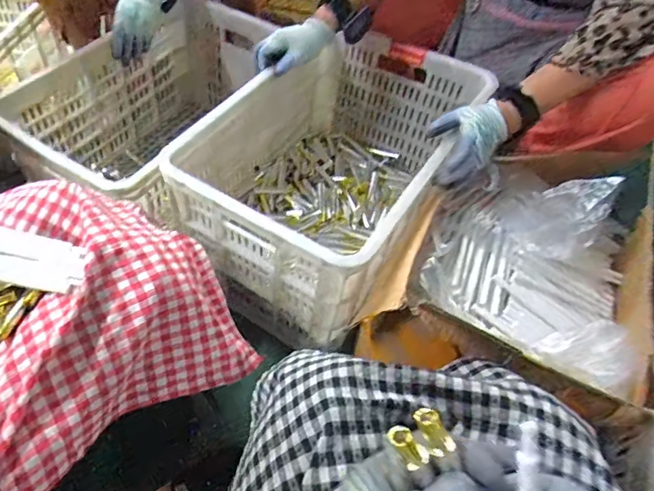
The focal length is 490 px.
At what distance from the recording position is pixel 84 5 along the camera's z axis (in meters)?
0.999

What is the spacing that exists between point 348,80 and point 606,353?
0.719 metres

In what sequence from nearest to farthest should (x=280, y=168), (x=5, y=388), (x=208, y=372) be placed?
(x=5, y=388) → (x=208, y=372) → (x=280, y=168)

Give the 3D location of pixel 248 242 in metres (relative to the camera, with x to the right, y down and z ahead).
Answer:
(-0.123, -0.003, 0.749)

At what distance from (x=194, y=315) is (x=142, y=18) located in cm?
68.8

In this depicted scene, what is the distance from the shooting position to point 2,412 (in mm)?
408

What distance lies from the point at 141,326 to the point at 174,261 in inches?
3.53

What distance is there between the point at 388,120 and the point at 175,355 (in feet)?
2.417

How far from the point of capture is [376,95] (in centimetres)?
107.0

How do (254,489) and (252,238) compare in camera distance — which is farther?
(252,238)

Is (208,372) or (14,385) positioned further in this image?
(208,372)

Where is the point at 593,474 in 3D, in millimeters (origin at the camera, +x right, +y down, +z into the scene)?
(201, 177, 412)

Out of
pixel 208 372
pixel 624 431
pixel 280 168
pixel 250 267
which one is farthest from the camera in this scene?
pixel 280 168

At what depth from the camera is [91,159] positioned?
3.430 feet

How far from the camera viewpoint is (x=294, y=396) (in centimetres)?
45.4

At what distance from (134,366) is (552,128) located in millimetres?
776

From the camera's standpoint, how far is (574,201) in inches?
28.67

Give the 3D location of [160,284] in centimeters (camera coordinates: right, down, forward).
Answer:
(-18.4, 4.3, 51.9)

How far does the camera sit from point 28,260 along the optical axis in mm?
497

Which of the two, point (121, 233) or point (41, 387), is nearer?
point (41, 387)

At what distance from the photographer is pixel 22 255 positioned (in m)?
0.498

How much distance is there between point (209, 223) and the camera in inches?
30.52

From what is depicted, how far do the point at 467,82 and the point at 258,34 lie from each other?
460 millimetres
